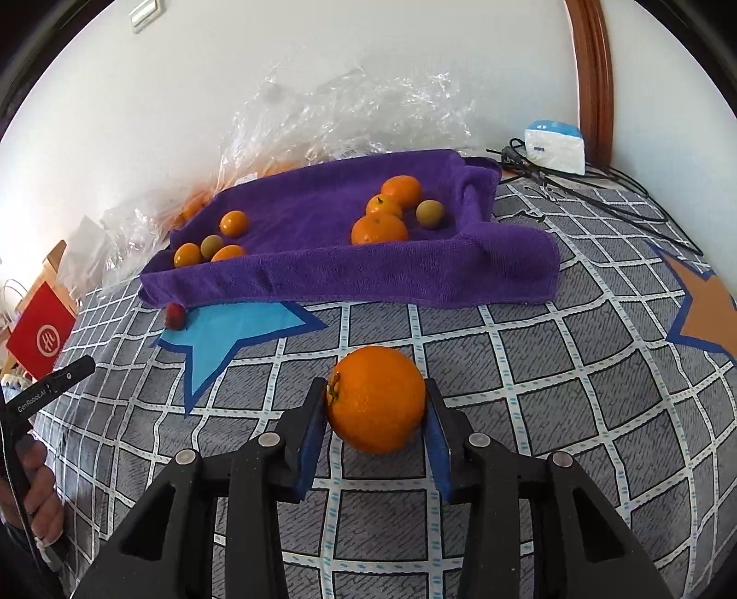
- Is there a blue star in this image?
= yep
- Which is the far one, the spot at (544, 249) or the spot at (458, 125)?
= spot at (458, 125)
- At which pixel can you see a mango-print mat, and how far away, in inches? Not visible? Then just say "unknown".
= unknown
- At which pixel can you see a purple towel, and how far away, in inches? Not visible? Then just say "unknown".
= (368, 272), 6.7 inches
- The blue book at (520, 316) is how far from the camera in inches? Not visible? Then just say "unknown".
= unknown
